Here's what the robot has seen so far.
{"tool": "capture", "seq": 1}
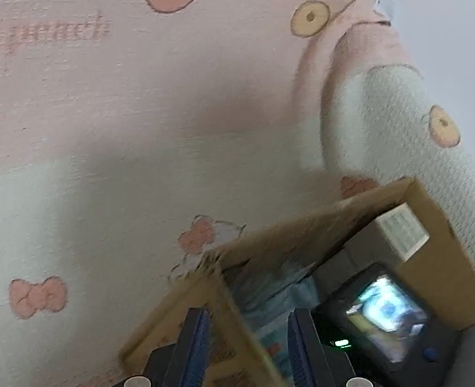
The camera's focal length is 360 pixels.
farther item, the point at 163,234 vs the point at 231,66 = point at 231,66
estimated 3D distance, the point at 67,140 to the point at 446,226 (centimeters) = 41.5
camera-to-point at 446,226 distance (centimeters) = 32.5
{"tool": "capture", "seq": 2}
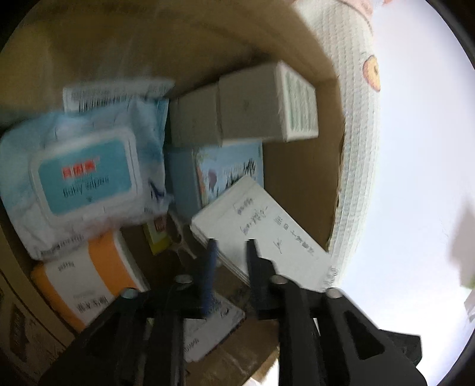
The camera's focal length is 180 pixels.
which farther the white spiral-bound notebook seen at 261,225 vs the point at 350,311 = white spiral-bound notebook seen at 261,225
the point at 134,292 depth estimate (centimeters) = 6.5
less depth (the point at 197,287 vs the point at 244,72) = point at 197,287
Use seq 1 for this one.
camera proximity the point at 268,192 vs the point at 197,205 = point at 197,205
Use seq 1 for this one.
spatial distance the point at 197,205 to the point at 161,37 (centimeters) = 19.9
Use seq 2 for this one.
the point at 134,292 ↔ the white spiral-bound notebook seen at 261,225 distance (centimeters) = 11.4
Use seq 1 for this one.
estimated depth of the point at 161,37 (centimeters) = 36.5
